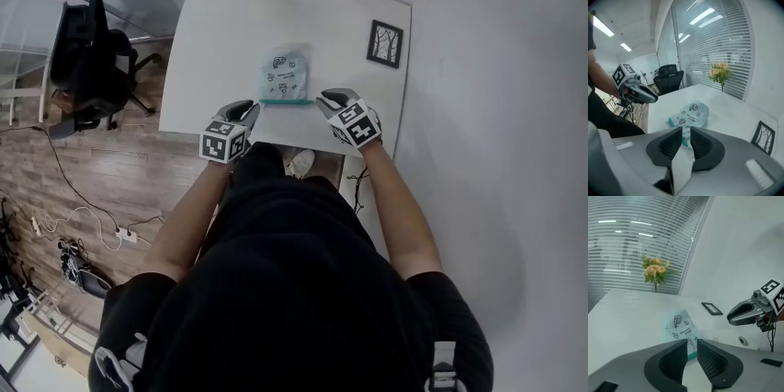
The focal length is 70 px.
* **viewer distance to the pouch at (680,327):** 10.0 inches
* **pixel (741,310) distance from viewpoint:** 8.1 inches
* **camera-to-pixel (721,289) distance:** 24.2 inches
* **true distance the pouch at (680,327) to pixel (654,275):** 12.0 inches
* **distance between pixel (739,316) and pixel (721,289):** 18.9 inches
